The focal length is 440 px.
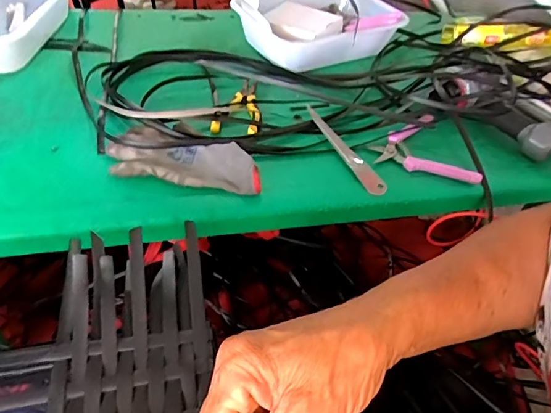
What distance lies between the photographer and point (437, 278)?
10.14 inches

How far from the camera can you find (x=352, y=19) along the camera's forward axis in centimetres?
79.3

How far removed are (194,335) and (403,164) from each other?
1.328 feet

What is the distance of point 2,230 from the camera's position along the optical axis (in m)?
0.468

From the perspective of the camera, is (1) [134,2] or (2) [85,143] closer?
(2) [85,143]

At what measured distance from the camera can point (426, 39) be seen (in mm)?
812

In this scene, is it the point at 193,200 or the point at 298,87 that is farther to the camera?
the point at 298,87

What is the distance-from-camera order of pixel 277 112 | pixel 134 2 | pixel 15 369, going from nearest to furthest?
pixel 15 369
pixel 277 112
pixel 134 2

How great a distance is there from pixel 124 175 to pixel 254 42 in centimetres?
37.2

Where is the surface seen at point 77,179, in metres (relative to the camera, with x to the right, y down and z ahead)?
(-0.237, -0.032, 0.523)

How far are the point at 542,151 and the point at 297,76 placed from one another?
14.66 inches

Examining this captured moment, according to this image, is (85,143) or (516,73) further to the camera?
(516,73)

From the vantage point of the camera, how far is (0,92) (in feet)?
2.071

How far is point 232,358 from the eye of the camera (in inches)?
7.93

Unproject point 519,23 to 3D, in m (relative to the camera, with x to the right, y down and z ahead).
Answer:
(0.432, -0.324, 0.772)

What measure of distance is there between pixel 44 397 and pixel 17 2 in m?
0.803

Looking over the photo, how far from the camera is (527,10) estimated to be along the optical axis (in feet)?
2.410

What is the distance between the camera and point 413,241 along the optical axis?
42.91 inches

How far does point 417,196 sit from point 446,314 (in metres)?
0.330

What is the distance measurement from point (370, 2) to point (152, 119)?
46.3 centimetres

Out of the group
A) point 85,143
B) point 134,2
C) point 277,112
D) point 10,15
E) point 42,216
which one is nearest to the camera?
point 42,216

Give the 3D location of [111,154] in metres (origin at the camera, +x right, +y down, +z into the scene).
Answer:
(-0.205, -0.065, 0.548)

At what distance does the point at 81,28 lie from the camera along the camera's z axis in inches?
31.49
